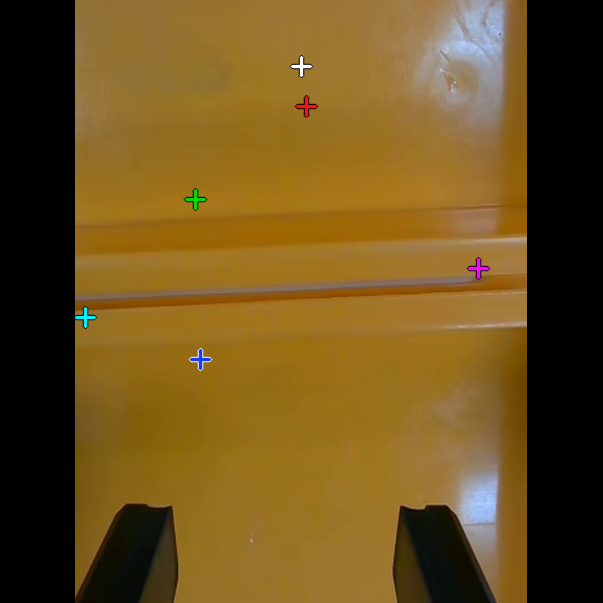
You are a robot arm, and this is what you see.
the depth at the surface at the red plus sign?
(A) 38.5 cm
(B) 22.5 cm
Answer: B
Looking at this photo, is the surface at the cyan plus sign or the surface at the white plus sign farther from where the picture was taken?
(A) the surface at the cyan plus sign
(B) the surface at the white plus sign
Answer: B
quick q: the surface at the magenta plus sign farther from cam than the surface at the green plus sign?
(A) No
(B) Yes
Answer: A
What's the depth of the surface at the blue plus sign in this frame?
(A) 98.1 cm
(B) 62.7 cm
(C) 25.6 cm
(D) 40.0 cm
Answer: C
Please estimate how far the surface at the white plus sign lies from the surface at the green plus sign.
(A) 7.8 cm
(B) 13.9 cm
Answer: A
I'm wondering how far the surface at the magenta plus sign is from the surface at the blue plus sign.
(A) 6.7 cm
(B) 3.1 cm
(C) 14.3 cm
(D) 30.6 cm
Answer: C
